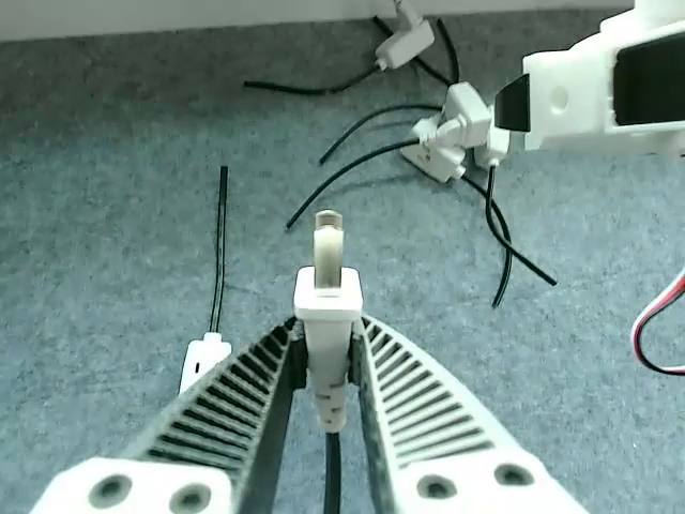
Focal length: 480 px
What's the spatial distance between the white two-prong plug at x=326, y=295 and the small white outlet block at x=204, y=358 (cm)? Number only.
21.0

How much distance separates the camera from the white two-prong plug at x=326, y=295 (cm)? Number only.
12.6

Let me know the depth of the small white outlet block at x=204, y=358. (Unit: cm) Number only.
31.1

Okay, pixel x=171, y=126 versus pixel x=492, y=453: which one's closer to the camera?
pixel x=492, y=453

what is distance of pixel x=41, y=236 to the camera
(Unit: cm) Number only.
34.1

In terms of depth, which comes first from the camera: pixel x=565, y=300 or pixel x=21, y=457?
pixel x=21, y=457

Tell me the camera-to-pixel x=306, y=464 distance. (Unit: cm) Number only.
31.0

